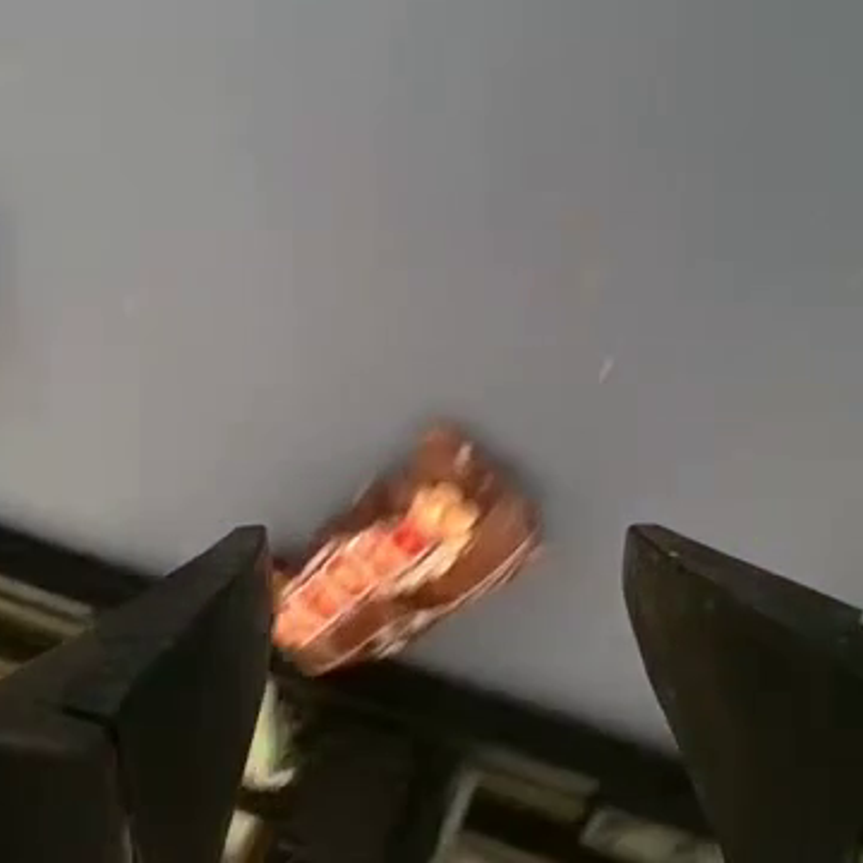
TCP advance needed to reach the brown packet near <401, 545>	0.070 m
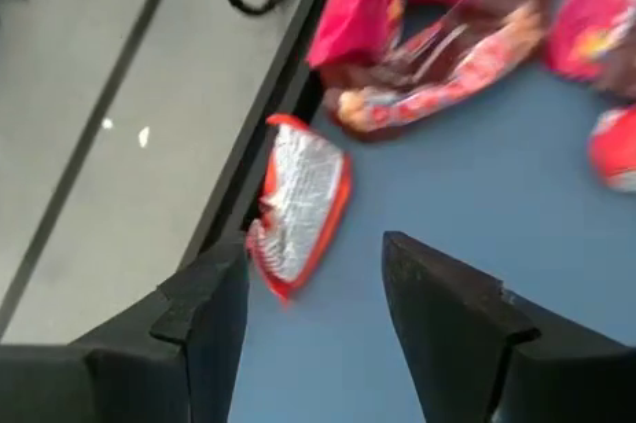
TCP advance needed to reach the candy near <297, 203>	0.054 m
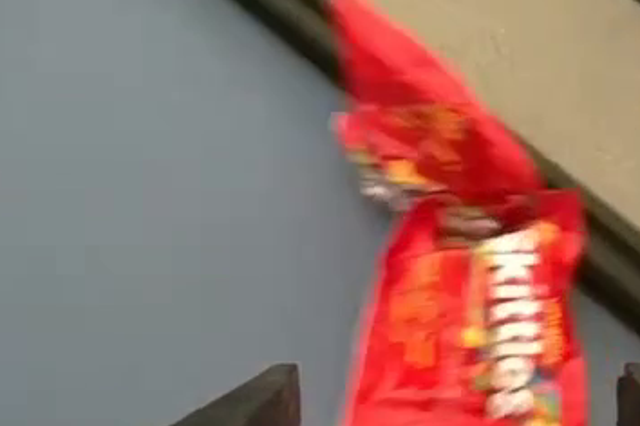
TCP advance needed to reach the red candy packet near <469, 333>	0.057 m
